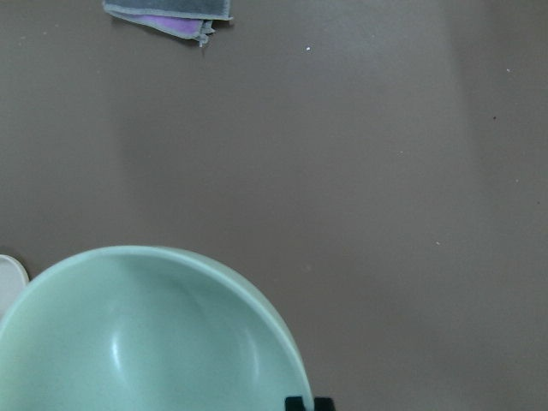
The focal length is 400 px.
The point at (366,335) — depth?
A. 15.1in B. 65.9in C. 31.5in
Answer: A.
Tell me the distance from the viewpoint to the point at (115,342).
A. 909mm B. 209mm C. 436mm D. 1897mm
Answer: B.
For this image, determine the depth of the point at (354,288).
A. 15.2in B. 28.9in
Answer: A.
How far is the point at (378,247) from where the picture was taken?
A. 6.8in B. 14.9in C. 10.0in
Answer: B.
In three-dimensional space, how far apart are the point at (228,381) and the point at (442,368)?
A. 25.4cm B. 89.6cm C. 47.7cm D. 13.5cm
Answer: A.
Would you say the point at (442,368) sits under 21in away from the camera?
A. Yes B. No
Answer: A.
